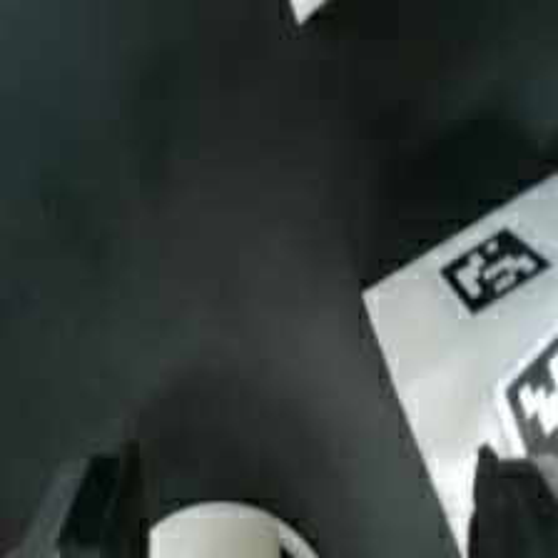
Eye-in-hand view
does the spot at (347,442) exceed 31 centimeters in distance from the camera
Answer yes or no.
No
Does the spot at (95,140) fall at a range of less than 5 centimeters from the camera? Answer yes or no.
No
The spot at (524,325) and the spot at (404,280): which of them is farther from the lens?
The spot at (404,280)
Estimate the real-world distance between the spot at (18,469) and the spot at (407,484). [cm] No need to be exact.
13 centimeters
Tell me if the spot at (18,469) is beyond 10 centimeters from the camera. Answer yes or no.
Yes
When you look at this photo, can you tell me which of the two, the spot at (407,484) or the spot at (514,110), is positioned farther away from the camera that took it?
The spot at (407,484)
